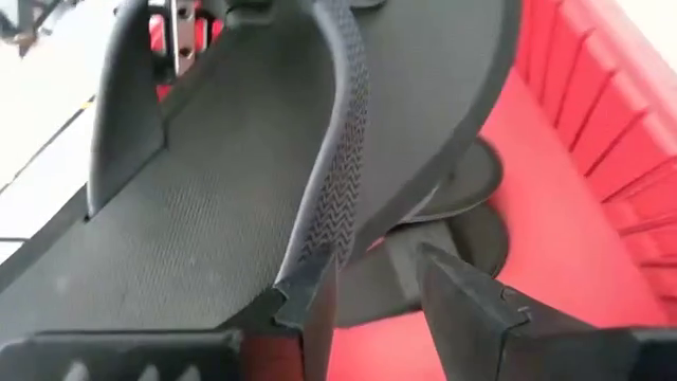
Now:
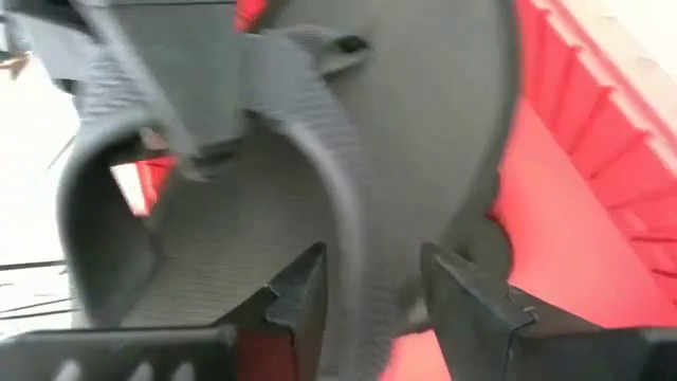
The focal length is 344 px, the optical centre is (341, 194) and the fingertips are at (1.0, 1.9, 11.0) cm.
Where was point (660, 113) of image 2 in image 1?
[657, 92]
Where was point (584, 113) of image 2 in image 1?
[586, 103]
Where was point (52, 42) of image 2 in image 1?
out of view
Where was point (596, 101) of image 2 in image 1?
[599, 88]
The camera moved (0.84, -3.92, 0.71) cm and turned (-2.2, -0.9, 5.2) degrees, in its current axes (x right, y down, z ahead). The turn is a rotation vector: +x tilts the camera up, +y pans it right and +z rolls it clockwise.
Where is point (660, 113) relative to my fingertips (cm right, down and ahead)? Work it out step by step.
In image 1: (657, 92)
Lens distortion: small
Without the rotation = (657, 92) rotated by (2.2, 0.9, -5.2) degrees = (660, 46)
Shift in y = 46 - 113 = -67 px
Pixels from centre = 46 - 194 = -148 px
Depth = (focal length * move down - pixels from centre * move ahead) / shift = (344 * (-3.92) - (-148) * 0.71) / (-67) = (-1348.48 - (-105.08)) / (-67) = -1243.4 / (-67) = 18.6 cm
Right of the camera ≈ 17.5 cm
Down from the camera ≈ -4.4 cm
Offset = (right, down, depth) - fingertips = (17.5, -4.4, 18.6) - (1.0, 1.9, 11.0) = (16.5, -6.3, 7.6) cm
Between the fingers? no
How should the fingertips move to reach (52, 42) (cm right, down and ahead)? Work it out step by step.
In image 1: out of view, so can't triangulate
Estimated depth ≈ 10.1 cm
Right of the camera = (x - centre x) * depth / focal length = (52 - 341) * 10.1 / 344 = -8.5 cm
Down from the camera = (y - centre y) * depth / focal length = (42 - 194) * 10.1 / 344 = -4.5 cm
Offset = (right, down, depth) - fingertips = (-8.5, -4.5, 10.1) - (1.0, 1.9, 11.0) = (-9.5, -6.4, -0.9) cm
Between the fingers? no
